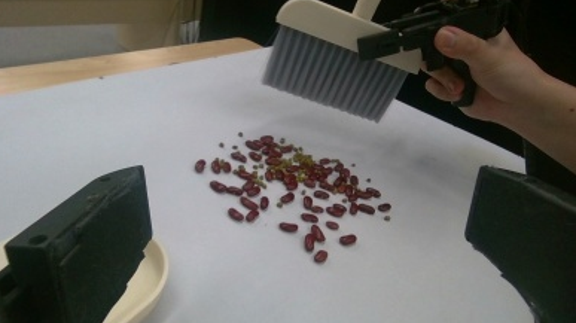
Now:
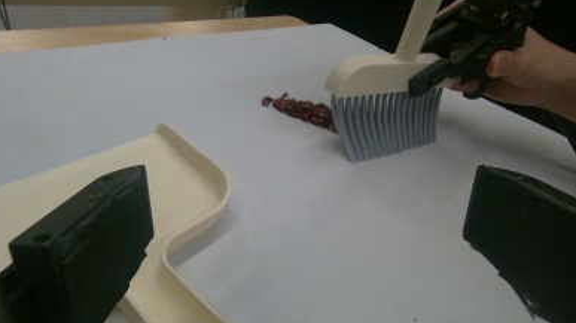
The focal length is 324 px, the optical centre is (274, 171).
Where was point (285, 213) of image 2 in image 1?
[233, 280]
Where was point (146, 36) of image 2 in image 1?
[83, 74]
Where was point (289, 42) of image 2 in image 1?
[239, 70]
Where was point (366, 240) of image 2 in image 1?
[321, 299]
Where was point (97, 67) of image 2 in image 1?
[21, 122]
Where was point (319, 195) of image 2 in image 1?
[270, 252]
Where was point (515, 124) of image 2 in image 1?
[463, 140]
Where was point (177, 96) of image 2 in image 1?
[114, 148]
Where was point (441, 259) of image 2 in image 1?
[398, 310]
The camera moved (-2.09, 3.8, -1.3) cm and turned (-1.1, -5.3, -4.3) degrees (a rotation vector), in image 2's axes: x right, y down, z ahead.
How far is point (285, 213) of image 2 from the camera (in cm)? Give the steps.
In image 1: (233, 280)
Lens distortion: small
With the camera's turn undone = (233, 280) rotated by (1.1, 5.3, 4.3) degrees = (256, 270)
Shift in y = 270 − 213 = 57 px
Pixels from centre = 270 − 171 = 99 px
Depth = (focal length × move down − pixels from centre × move ahead) / shift = (324 × 3.8 − 99 × (-1.3)) / 57 = (1231.2 − (-128.7)) / 57 = 1359.9 / 57 = 23.9 cm
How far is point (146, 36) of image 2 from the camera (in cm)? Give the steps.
In image 1: (83, 74)
Lens distortion: small
With the camera's turn undone = (83, 74) rotated by (1.1, 5.3, 4.3) degrees = (128, 60)
Shift in y = 60 − 36 = 24 px
Pixels from centre = 60 − 171 = -111 px
Depth = (focal length × move down − pixels from centre × move ahead) / shift = (324 × 3.8 − (-111) × (-1.3)) / 24 = (1231.2 − 144.3) / 24 = 1086.9 / 24 = 45.3 cm
